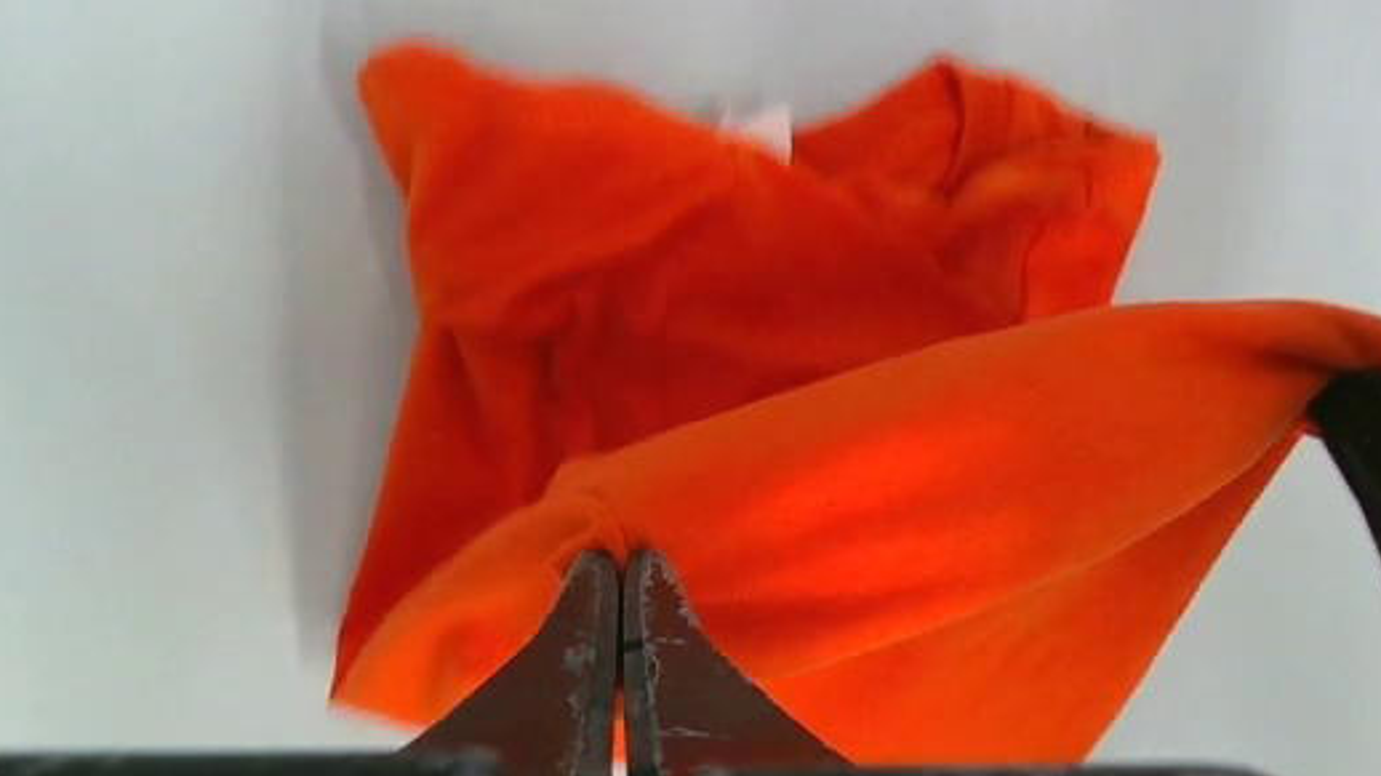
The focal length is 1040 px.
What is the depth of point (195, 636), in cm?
27.5
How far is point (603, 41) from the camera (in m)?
0.293
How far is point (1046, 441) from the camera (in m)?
0.163
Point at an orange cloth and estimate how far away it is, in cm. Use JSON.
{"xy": [947, 542], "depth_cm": 16.0}
